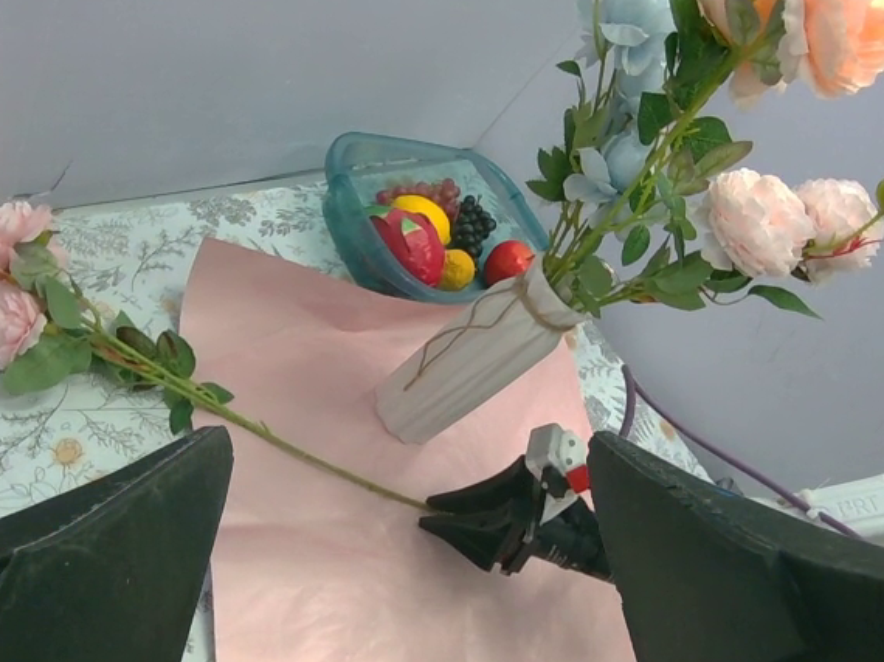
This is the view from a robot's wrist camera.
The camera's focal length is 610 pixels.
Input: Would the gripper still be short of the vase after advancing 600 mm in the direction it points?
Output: No.
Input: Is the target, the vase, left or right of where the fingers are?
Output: Right.
